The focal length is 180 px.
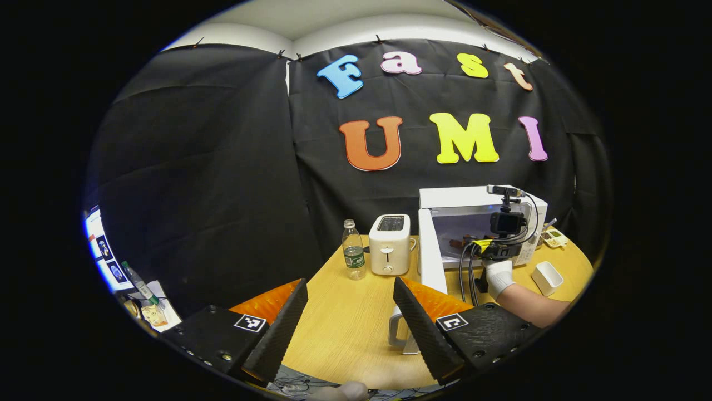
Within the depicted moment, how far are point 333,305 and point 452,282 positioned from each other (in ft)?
1.09

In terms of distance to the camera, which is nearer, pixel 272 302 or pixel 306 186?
pixel 272 302

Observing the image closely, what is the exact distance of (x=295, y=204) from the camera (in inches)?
33.18

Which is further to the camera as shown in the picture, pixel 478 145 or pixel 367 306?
pixel 478 145

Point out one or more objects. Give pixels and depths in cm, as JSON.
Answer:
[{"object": "table", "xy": [345, 312], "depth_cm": 36.2}, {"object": "door", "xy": [431, 253], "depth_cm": 23.1}]

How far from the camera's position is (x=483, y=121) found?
0.62 m

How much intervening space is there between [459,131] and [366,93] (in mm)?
504

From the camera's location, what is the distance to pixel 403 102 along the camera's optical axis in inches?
27.84

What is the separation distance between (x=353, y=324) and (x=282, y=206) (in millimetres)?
653

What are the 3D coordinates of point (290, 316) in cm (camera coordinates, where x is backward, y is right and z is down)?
(-8.9, -4.2, 8.4)

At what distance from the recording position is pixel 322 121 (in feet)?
2.62

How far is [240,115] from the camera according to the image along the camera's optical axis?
576 mm

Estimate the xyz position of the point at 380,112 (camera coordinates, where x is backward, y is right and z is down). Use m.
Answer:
(-0.748, 0.125, -0.492)

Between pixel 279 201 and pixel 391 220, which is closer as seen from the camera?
pixel 391 220

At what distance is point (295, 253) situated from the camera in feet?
2.78

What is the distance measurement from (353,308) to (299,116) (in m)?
0.95

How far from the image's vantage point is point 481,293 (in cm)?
31.4

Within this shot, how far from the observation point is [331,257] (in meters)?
0.64
